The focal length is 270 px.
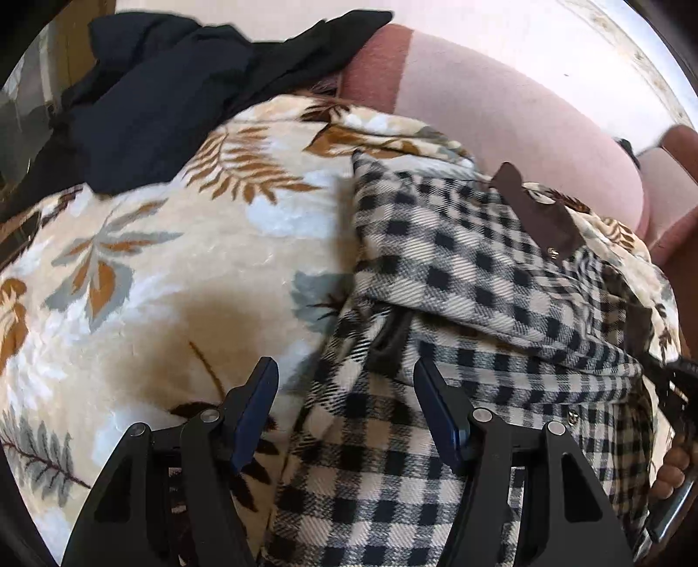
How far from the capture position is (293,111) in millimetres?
289

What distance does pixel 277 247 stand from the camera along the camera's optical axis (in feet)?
0.656

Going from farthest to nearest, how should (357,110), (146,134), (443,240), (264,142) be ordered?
(357,110)
(264,142)
(146,134)
(443,240)

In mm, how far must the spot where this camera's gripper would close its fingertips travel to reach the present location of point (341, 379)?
9

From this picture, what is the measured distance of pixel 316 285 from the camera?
188 mm

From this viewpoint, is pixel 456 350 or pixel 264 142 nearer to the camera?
pixel 456 350

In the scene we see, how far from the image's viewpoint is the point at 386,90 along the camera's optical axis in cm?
33.6

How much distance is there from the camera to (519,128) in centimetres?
32.5

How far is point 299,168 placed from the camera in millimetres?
262

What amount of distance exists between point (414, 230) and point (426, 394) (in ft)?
0.294

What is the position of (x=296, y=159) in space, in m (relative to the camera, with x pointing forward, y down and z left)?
(0.268, -0.147, 0.056)

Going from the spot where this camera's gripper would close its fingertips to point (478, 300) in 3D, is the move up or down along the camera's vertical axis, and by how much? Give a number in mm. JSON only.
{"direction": "up", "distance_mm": 30}

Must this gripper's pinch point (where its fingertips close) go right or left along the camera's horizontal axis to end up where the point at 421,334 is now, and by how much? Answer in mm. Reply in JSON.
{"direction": "right", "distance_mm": 45}

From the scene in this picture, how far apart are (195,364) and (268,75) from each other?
1.234ft

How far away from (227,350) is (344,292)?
0.290 feet

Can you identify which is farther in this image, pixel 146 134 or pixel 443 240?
pixel 146 134

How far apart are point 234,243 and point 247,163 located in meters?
0.110

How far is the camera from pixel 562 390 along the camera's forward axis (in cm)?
14.3

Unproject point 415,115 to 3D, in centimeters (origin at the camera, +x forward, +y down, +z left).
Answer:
(35.2, -28.2, -10.8)

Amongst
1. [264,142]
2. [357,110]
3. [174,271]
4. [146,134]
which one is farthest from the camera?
[357,110]

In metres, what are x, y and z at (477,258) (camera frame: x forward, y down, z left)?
(0.146, -0.020, -0.077)

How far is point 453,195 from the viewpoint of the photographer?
272mm

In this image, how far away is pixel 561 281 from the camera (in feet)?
0.722

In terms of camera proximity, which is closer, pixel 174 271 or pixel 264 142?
pixel 174 271

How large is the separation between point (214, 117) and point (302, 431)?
0.340 meters

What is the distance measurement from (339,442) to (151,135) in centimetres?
32.6

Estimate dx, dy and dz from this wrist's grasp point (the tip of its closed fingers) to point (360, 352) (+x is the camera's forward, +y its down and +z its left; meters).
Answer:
(0.007, -0.004, -0.007)
